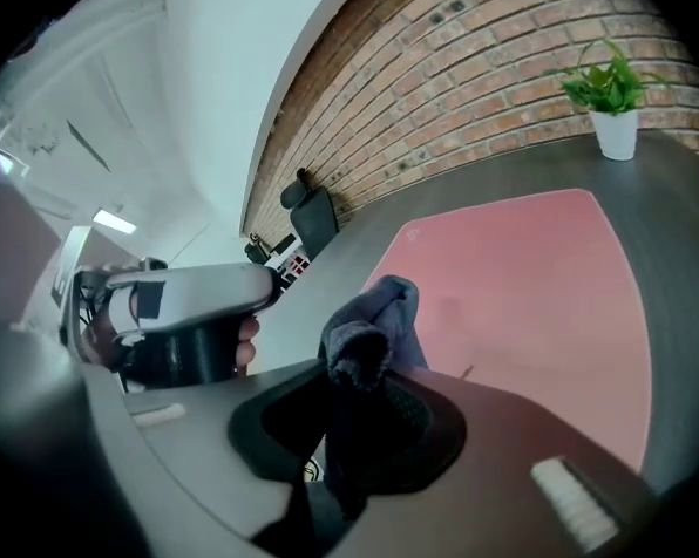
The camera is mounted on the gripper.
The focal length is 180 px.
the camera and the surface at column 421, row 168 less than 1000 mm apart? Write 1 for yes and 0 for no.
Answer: 1
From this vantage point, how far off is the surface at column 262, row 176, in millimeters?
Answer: 1298 mm
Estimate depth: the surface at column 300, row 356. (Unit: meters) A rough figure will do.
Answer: 0.34 m
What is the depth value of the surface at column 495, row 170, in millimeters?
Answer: 337 mm
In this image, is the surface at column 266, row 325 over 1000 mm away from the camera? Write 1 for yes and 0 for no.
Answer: 0
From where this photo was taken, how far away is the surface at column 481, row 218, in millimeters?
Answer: 270 mm
